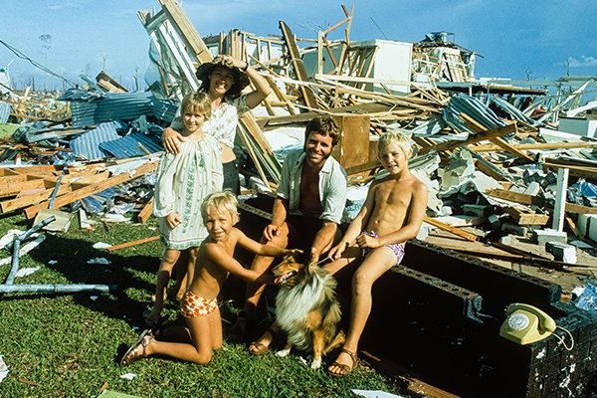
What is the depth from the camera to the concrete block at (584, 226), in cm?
682.0
